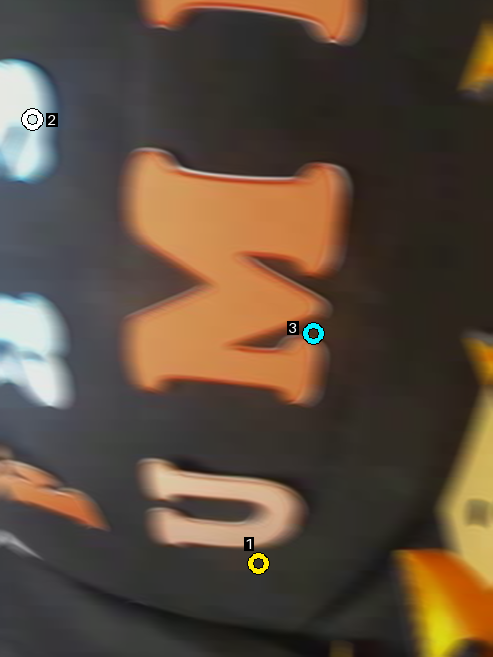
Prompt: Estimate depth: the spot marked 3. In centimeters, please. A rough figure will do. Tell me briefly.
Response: Approximately 66 centimeters.

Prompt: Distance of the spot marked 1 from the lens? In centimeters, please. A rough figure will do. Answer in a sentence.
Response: The depth is 94 centimeters.

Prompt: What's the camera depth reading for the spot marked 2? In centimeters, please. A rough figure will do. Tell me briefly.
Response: 54 centimeters.

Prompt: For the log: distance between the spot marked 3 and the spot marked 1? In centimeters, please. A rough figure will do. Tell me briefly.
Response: 59 centimeters or so.

